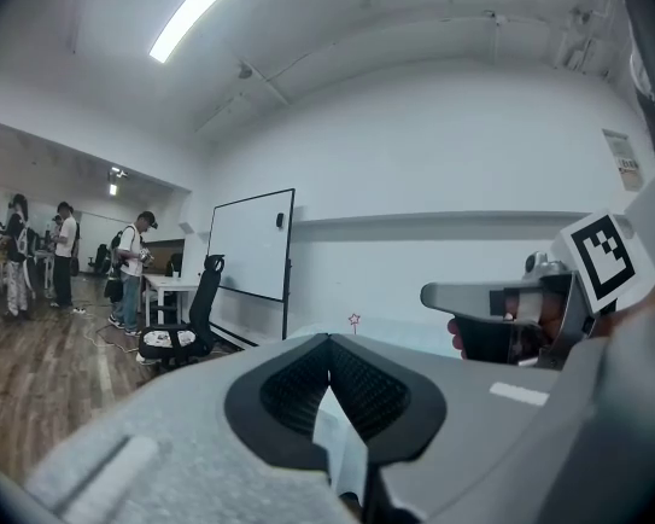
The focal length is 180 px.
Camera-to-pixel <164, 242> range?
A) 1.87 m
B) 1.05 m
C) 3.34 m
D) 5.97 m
C
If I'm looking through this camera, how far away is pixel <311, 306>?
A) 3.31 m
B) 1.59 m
B
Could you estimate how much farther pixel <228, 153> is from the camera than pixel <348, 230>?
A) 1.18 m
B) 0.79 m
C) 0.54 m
B
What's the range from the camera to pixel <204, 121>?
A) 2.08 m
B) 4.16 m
A
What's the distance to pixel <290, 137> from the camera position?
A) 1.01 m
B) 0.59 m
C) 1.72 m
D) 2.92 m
C
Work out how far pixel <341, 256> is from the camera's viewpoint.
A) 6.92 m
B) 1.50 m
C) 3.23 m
B
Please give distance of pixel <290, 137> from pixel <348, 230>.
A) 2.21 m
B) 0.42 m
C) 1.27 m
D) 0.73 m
C
